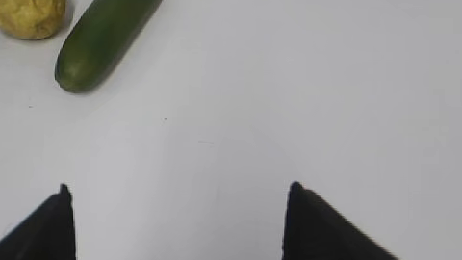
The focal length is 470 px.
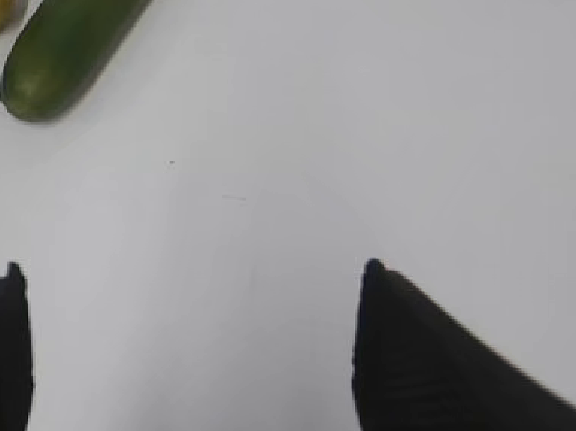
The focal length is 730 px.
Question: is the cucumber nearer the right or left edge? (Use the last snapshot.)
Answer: Left.

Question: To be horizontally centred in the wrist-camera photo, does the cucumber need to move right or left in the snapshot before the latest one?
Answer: Right.

